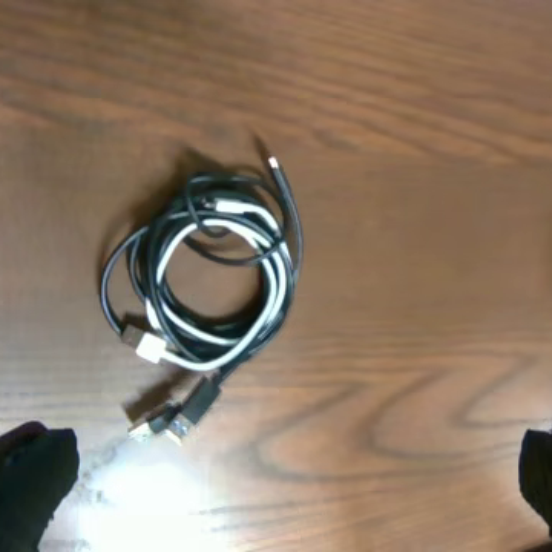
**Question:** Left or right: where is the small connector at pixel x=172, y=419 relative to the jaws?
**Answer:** Left.

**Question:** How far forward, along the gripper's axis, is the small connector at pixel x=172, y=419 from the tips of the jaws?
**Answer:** 0.175 meters.

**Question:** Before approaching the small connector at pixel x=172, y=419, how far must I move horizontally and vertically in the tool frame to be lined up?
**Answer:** 0.082 meters left and 0.150 meters down.

